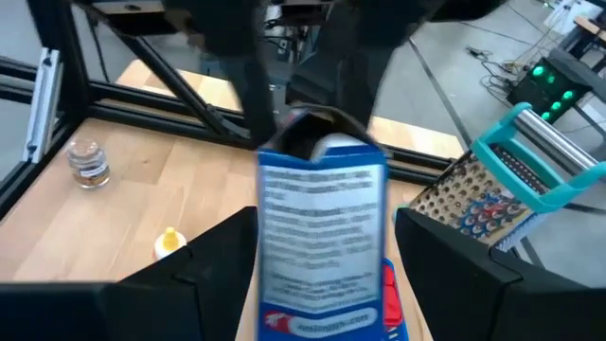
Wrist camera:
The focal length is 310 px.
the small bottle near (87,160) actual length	6.4 cm
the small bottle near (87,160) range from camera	37.8 cm
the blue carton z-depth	8.3 cm
